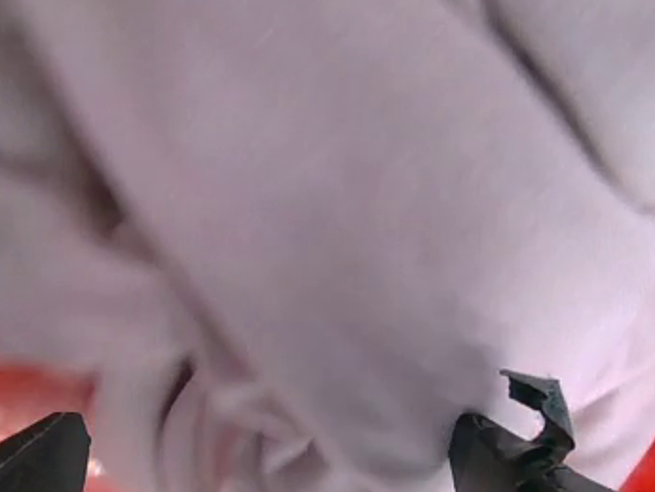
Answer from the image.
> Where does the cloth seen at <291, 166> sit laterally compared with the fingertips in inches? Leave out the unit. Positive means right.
+0.2
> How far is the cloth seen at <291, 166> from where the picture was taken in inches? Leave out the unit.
5.7
